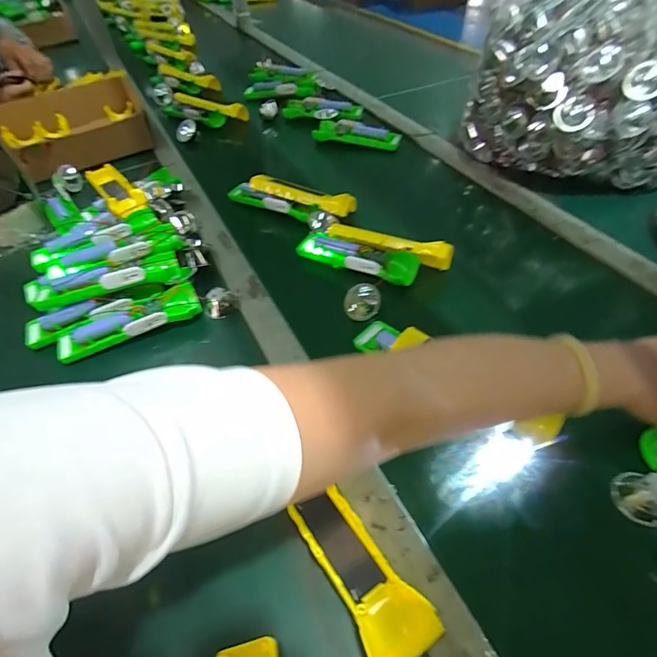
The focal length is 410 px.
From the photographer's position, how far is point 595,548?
36.4 cm

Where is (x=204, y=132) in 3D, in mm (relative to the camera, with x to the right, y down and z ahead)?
(-260, -409, 866)

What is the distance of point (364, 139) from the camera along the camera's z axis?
0.788m

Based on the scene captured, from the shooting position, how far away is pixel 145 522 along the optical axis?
0.560 feet

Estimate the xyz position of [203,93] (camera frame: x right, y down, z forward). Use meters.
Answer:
(-0.307, -0.578, 1.021)

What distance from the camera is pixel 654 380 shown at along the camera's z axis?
32.0cm

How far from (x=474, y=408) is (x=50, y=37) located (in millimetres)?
1802

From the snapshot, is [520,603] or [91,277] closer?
[520,603]

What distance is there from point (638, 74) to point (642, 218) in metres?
0.183

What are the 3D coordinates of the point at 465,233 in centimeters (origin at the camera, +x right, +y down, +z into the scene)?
(26.4, -18.3, 80.4)

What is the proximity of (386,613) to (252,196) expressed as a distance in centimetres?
57.6

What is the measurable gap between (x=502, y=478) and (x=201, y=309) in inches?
15.16

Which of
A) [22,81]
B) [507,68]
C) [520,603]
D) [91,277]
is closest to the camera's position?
[520,603]

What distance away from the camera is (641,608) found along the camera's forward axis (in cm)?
32.7

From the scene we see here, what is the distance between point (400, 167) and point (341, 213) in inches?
10.77

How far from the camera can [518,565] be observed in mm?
380

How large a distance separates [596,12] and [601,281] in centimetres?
41.0

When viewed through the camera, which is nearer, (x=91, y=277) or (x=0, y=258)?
(x=91, y=277)

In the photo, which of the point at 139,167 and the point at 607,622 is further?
the point at 139,167

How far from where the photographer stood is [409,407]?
9.80 inches

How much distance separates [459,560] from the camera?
396 millimetres

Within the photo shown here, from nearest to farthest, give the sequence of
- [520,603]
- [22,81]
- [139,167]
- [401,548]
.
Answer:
1. [401,548]
2. [520,603]
3. [139,167]
4. [22,81]

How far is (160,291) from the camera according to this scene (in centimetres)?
51.0
